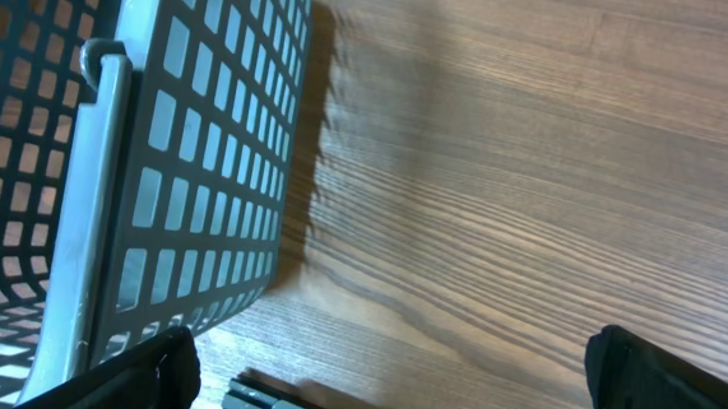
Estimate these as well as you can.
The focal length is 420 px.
The approach-axis offset between the TCP and the grey basket at column 161, row 243 is 3.9 inches.
The off-center distance of the grey basket at column 161, row 243 from the gripper centerline is 4.5 inches to the left.
